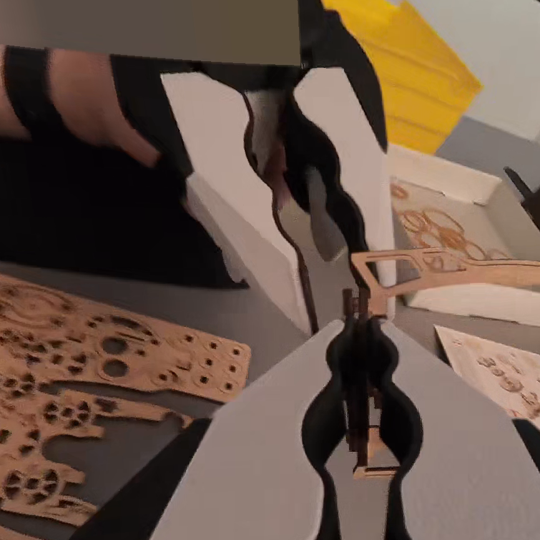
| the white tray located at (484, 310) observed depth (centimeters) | 36.7 |
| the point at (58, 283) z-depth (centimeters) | 28.2 |
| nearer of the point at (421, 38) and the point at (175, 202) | point at (175, 202) |
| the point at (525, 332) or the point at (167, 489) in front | point at (167, 489) |
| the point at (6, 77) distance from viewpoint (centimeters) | 30.3 |
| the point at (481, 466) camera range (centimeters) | 7.4 |
